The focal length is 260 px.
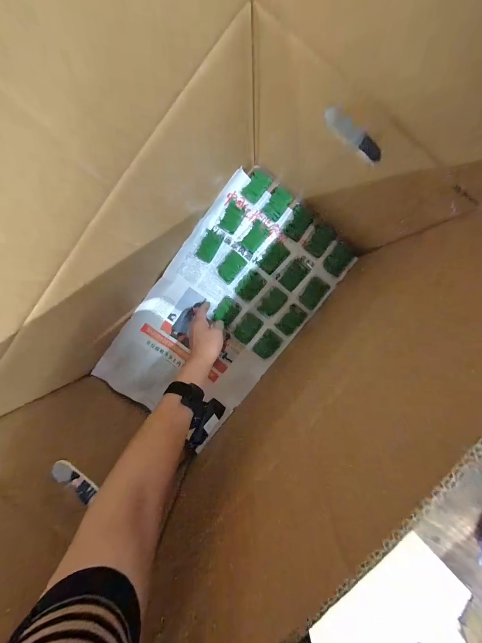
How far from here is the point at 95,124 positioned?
212mm

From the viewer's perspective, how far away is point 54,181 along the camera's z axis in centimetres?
21.1

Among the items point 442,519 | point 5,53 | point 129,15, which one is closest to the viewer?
point 5,53

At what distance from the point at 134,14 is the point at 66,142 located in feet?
0.336

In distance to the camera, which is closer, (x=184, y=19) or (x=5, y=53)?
(x=5, y=53)

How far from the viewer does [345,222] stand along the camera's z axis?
510 millimetres

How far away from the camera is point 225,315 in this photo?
0.565 meters

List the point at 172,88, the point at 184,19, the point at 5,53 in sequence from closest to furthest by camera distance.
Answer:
1. the point at 5,53
2. the point at 184,19
3. the point at 172,88

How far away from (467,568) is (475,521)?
0.270 feet

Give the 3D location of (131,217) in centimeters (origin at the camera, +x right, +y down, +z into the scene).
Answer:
(-13.5, -12.9, 32.0)

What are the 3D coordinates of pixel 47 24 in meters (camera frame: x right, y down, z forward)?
(-0.110, -0.168, 0.147)

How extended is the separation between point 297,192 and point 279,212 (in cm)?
5.0

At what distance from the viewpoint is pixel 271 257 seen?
0.550 metres

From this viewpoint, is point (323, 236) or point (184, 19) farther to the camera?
point (323, 236)

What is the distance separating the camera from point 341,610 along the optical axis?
3.801ft

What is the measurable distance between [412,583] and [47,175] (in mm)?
1826

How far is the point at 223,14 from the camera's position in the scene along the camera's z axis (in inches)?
9.49

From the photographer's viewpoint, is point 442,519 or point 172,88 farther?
point 442,519

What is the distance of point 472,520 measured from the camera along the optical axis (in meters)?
0.419

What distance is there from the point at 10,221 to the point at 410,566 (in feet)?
5.893

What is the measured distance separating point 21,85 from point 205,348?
353 millimetres

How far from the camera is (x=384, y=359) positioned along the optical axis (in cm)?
53.7

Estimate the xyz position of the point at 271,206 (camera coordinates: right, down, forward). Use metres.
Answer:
(0.063, -0.241, 0.543)
